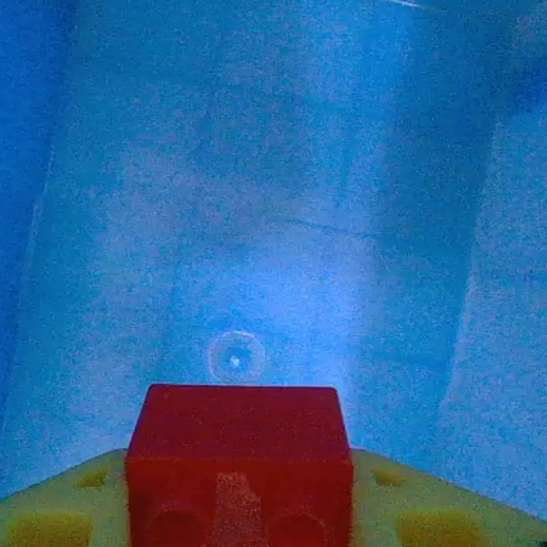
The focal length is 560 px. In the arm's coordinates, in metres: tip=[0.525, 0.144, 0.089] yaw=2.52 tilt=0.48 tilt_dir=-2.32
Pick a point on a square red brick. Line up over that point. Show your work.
Square red brick: at (235, 463)
Spot straight below the gripper: (242, 483)
Offset right in the picture: about -0.002 m
Offset up in the picture: about 0.010 m
Picture right, in the arm's axes = (cos(yaw), sin(yaw)) = (cos(2.52), sin(2.52)) = (-0.813, 0.582)
Picture up, in the arm's axes = (-sin(yaw), cos(yaw)) = (-0.582, -0.813)
Move = offset right * picture right + offset up * picture up = -0.002 * (-0.813, 0.582) + 0.010 * (-0.582, -0.813) = (-0.004, -0.009) m
Goal = tip + move = (0.525, 0.144) + (-0.004, -0.009) = (0.521, 0.135) m
Length of the move = sqrt((-0.004)^2 + (-0.009)^2) = 0.010 m
Lined up before moving (within 0.02 m)? 0.010 < 0.02, so yes
